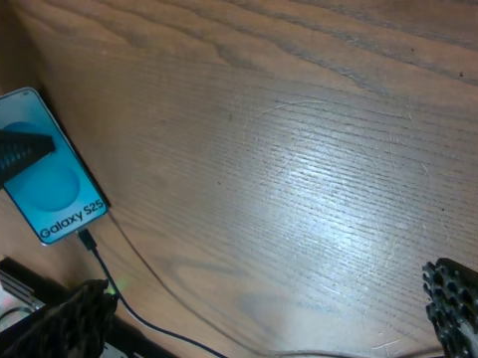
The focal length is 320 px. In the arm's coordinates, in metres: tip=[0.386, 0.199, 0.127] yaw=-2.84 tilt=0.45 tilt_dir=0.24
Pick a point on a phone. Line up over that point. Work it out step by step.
Phone: pixel (54, 192)
Where the gripper would land: (348, 158)
Error right in the image ≈ -0.274 m
Error up in the image ≈ -0.071 m
Image right, in the arm's axes = (cos(yaw), sin(yaw)) = (cos(-2.84), sin(-2.84)) = (-0.955, -0.297)
Image up, in the arm's axes = (-sin(yaw), cos(yaw)) = (0.297, -0.955)
Move = error right × image right + error up × image up = -0.274 × (-0.955, -0.297) + (-0.071) × (0.297, -0.955) = (0.241, 0.149) m
Goal = tip + move = (0.386, 0.199) + (0.241, 0.149) = (0.627, 0.348) m
Length of the move = √(0.241² + 0.149²) = 0.283 m
Lined up already (within 0.02 m)? 0.283 ≥ 0.02, so no
